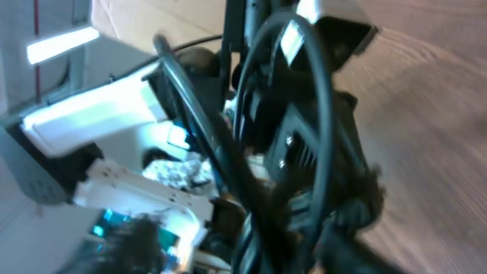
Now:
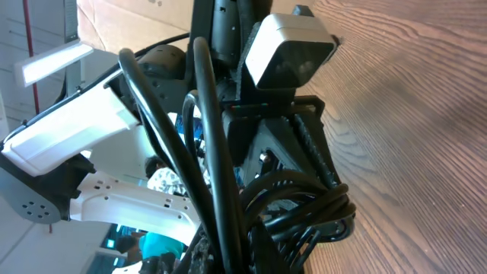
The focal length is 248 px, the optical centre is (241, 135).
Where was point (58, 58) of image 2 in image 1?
[64, 41]
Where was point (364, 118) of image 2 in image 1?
[374, 133]
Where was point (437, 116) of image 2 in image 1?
[451, 141]
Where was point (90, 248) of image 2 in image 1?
[79, 234]
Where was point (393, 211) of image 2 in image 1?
[398, 229]
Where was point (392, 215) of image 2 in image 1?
[396, 233]
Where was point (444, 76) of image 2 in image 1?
[461, 102]
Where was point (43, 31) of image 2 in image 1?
[51, 12]
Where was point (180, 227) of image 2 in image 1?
[183, 222]
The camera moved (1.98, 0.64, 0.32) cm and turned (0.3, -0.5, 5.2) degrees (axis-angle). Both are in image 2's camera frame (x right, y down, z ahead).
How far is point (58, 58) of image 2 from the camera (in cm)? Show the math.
Same point in image 1: (64, 41)
Lens distortion: small
Without the rotation = (64, 41) rotated by (-0.3, 0.5, -5.2) degrees = (60, 59)
Disparity in x = 60 − 58 = 2 px, too small to triangulate
Estimated depth ≈ 268.4 cm
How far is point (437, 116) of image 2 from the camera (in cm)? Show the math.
Same point in image 1: (451, 141)
Lens distortion: small
Without the rotation = (451, 141) rotated by (-0.3, 0.5, -5.2) degrees = (454, 123)
Disparity in x = 454 − 437 = 17 px
Pixels from centre = 454 − 241 = 213 px
Depth = (focal length × move right − pixels from centre × move ahead) / disparity = (248 × 1.98 − 213 × 0.32) / 17 = (491.04 − 68.16) / 17 = 422.88 / 17 = 24.9 cm
